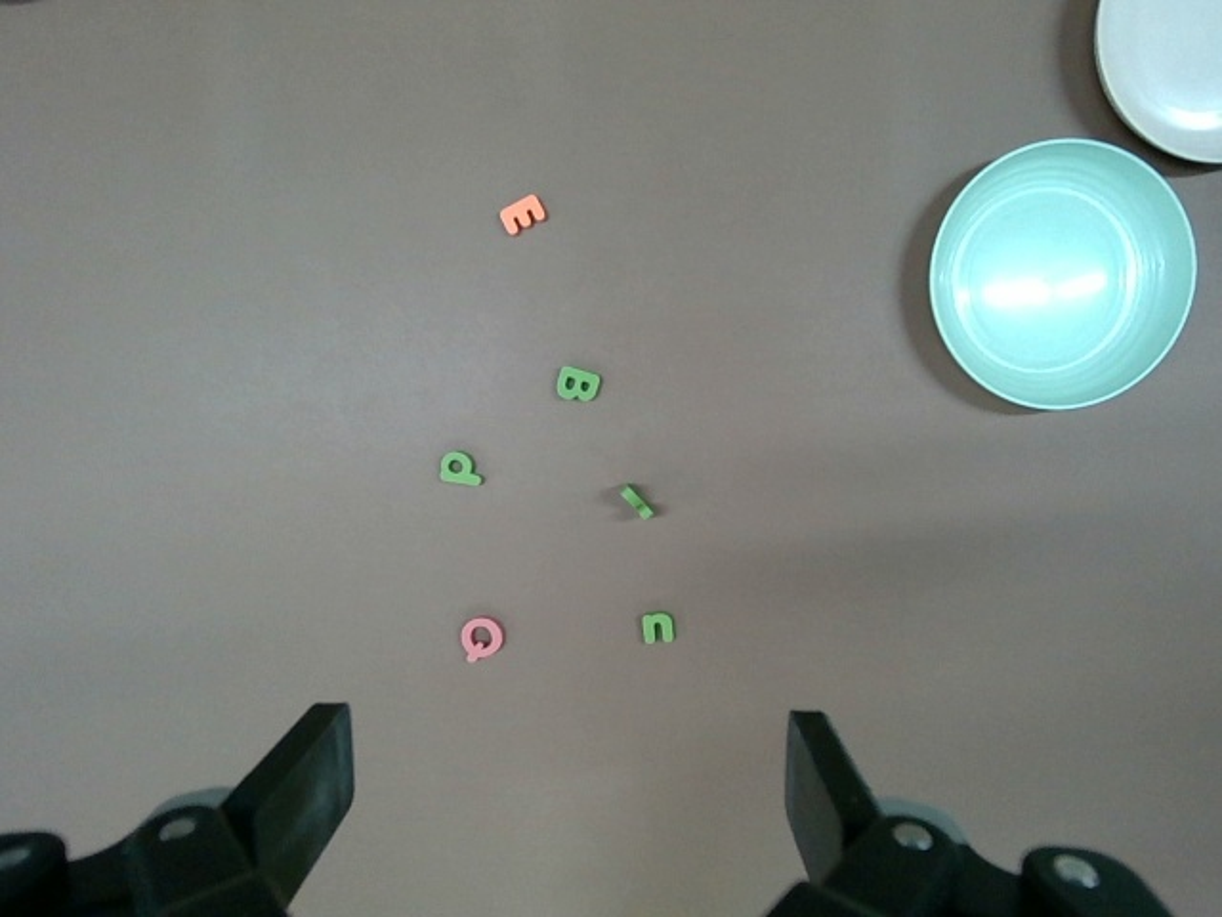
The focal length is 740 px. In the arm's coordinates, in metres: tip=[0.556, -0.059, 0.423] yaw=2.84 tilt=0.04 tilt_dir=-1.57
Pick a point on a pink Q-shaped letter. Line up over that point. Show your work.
Pink Q-shaped letter: pixel (478, 650)
Spot straight below the gripper: (611, 518)
Error right in the image: about -0.108 m
Error up in the image: about -0.105 m
Image right, in the arm's axes = (cos(yaw), sin(yaw)) = (cos(2.84), sin(2.84)) = (-0.955, 0.297)
Image up, in the arm's axes = (-sin(yaw), cos(yaw)) = (-0.297, -0.955)
Move = error right * image right + error up * image up = -0.108 * (-0.955, 0.297) + (-0.105) * (-0.297, -0.955) = (0.134, 0.068) m
New position = tip + move = (0.556, -0.059) + (0.134, 0.068) = (0.690, 0.009) m
Length of the move = sqrt(0.134^2 + 0.068^2) = 0.150 m
Already lined up (within 0.02 m)? 0.150 >= 0.02, so no
